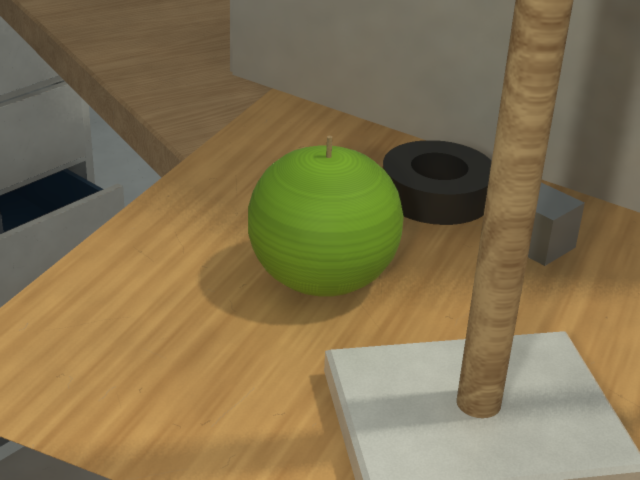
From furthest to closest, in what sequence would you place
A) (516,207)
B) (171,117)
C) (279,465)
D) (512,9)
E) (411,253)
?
(171,117) → (512,9) → (411,253) → (279,465) → (516,207)

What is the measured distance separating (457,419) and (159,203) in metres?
0.23

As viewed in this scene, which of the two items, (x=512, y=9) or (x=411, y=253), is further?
(x=512, y=9)

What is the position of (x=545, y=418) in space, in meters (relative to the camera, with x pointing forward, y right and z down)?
(0.417, 0.089, 0.071)

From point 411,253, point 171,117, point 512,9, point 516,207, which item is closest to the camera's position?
point 516,207

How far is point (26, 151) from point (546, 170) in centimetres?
106.6

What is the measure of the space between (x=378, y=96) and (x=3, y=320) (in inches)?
11.21

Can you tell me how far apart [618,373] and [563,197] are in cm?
11.2

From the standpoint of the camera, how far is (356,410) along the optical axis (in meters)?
0.42

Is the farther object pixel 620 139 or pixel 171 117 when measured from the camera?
pixel 171 117

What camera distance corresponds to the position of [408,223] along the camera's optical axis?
56.8cm

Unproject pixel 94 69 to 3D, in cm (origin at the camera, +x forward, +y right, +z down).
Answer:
(72.3, -15.5, -11.7)

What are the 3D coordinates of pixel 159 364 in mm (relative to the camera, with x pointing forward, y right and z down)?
(458, -70, 54)

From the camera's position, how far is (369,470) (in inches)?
15.31

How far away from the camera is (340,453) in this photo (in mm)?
417

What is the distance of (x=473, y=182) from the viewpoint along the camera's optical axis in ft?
1.87

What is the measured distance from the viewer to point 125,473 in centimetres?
40.3

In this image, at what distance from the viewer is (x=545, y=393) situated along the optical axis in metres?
0.43

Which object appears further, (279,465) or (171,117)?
(171,117)

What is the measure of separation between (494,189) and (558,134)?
0.813 ft

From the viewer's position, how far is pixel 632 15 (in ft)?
1.78

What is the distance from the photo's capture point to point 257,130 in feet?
2.15

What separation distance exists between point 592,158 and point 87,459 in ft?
1.09
